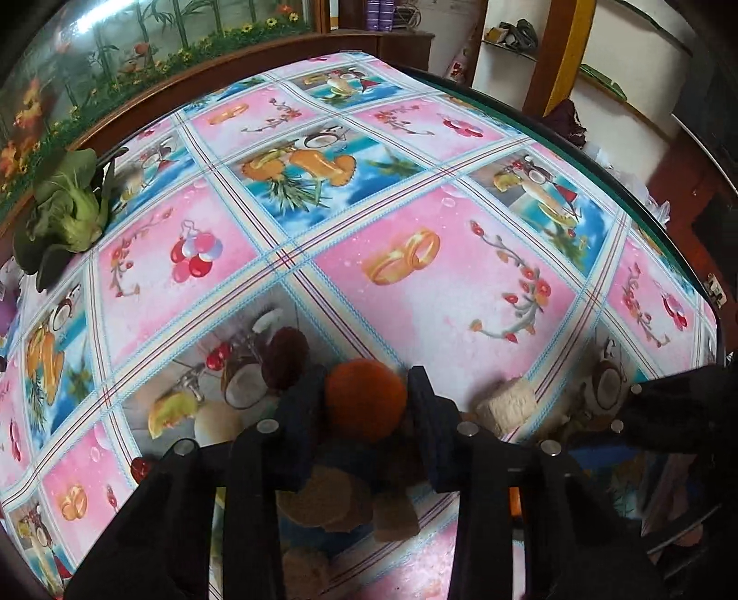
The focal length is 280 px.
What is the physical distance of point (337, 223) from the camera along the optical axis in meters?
0.172

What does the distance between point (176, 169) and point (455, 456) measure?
12.36 inches

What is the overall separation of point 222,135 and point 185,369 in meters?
0.254

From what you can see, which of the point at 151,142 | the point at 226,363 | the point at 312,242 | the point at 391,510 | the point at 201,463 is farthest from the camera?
the point at 151,142

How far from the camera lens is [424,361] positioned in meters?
0.131

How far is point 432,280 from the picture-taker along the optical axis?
0.154 m

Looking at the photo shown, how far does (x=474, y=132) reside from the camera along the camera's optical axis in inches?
9.86

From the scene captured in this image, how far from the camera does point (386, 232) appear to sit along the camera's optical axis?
169 mm

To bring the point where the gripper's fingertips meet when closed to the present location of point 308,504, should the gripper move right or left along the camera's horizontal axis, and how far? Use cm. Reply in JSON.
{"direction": "left", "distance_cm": 1.8}

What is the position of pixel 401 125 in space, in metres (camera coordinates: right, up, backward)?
(0.037, 0.181, -0.246)

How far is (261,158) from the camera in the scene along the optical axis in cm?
21.2

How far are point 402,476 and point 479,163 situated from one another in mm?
244

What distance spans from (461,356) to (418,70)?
460 millimetres

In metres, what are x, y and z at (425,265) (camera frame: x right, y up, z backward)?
(0.034, 0.022, -0.159)

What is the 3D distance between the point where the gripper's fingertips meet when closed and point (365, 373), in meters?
0.035

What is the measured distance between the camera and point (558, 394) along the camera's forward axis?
4.79 inches

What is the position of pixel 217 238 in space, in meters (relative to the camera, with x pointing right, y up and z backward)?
(-0.098, 0.043, -0.166)

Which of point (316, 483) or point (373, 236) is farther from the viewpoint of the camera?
point (373, 236)

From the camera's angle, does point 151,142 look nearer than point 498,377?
No

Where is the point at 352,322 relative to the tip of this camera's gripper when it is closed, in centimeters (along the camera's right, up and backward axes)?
(-0.6, 2.6, -1.0)

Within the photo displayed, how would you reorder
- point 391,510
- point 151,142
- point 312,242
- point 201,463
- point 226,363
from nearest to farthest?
1. point 201,463
2. point 391,510
3. point 226,363
4. point 312,242
5. point 151,142

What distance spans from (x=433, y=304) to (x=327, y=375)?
0.070m

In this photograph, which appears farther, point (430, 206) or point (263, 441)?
point (430, 206)

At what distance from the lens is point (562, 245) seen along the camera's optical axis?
174mm

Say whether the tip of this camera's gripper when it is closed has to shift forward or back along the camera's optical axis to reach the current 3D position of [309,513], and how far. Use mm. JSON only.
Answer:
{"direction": "back", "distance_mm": 59}

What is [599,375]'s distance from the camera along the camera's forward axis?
0.125 m

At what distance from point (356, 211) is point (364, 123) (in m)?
0.140
